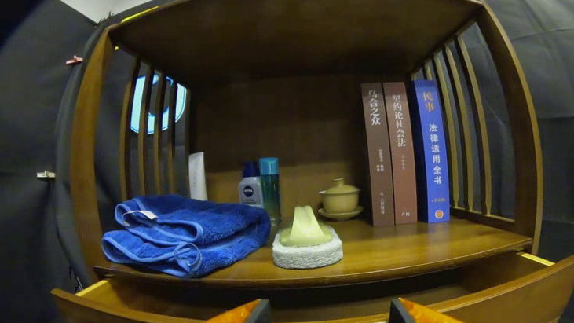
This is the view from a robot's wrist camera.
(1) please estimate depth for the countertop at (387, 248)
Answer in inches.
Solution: It's 9.9 inches away.
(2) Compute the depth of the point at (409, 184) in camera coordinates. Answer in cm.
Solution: Somewhere near 36.8 centimetres.
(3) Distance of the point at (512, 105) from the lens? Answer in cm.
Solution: Estimated at 21.4 centimetres.
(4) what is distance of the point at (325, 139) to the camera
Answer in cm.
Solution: Somewhere near 55.9 centimetres.
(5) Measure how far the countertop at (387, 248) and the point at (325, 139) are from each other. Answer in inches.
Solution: Estimated: 13.8 inches.
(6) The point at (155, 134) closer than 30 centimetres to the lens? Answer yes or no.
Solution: no
